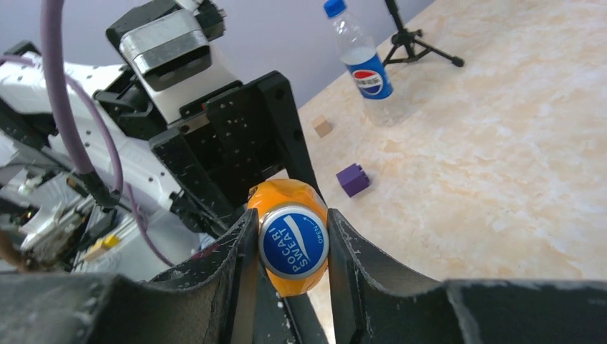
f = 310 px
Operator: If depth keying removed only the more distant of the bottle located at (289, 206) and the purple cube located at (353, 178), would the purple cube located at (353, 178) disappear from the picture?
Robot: yes
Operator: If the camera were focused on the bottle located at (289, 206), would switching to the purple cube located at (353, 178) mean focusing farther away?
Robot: yes
